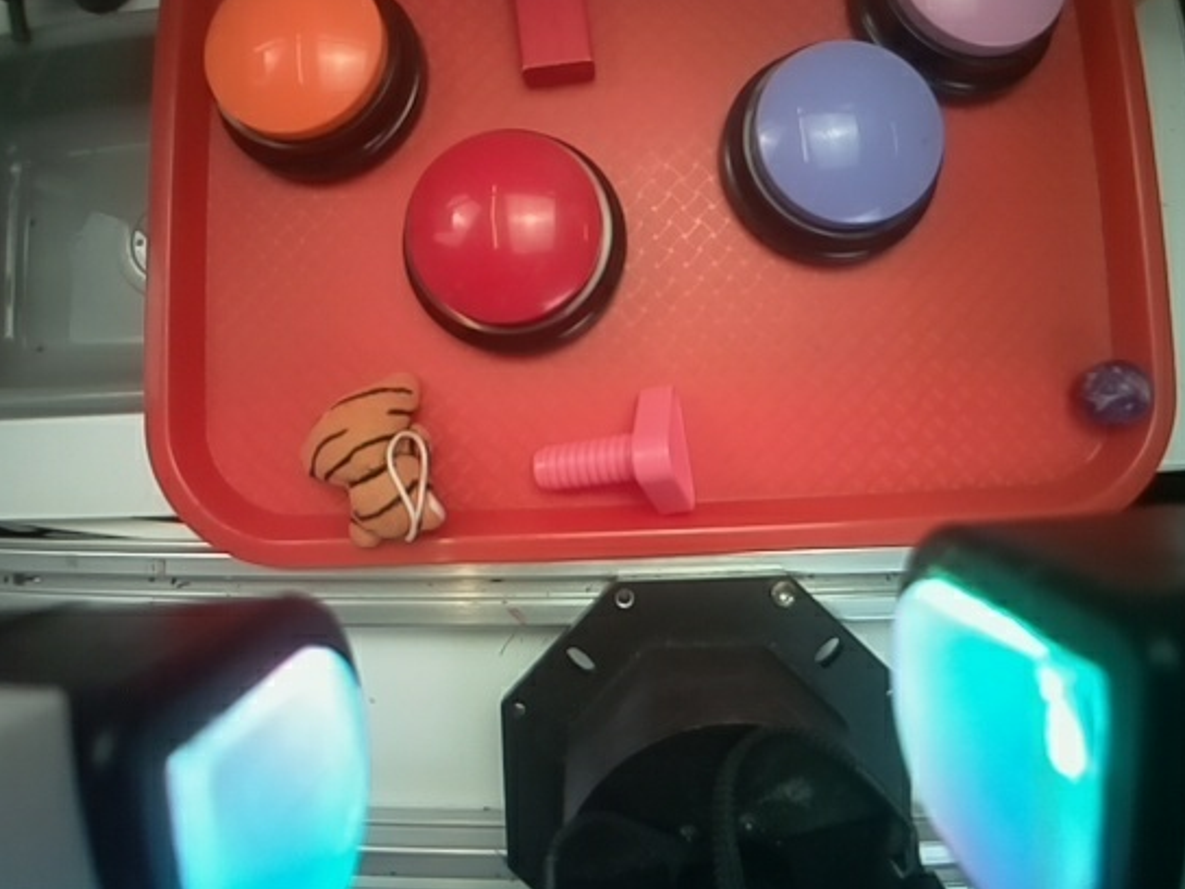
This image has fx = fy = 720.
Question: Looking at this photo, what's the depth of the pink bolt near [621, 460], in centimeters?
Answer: About 27.3 centimeters.

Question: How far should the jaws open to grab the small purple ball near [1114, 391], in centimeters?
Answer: 3.0 centimeters, roughly.

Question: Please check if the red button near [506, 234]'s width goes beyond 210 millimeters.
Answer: no

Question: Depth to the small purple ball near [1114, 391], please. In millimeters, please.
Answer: About 284 millimeters from the camera.

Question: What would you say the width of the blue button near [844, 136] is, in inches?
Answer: About 3.1 inches.

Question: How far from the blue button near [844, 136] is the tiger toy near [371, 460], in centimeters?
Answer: I get 21.2 centimeters.

